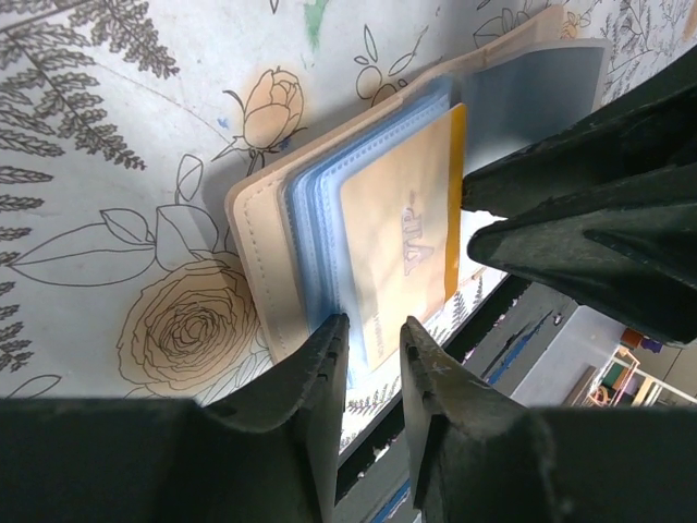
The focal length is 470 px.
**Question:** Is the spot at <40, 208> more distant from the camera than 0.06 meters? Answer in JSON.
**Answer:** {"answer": true}

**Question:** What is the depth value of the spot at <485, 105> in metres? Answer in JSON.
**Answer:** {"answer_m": 0.161}

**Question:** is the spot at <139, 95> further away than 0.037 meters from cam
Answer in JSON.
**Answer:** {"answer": true}

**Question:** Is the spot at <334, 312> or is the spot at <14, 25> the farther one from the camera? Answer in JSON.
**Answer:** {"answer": "spot at <334, 312>"}

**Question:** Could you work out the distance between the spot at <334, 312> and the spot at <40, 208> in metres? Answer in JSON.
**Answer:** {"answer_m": 0.078}

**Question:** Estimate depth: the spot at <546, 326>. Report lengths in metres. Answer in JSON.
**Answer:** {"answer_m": 0.359}

